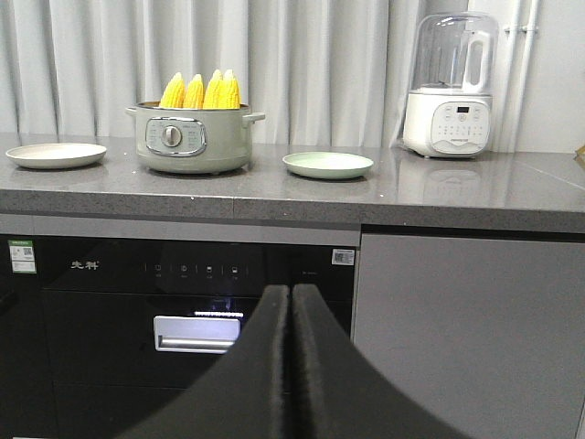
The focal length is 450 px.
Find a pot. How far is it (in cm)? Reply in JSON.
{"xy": [181, 141], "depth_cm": 87.5}
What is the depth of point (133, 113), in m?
0.965
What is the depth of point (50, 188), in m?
0.811
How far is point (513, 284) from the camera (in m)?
0.827
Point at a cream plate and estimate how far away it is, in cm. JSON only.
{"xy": [58, 151], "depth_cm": 107.6}
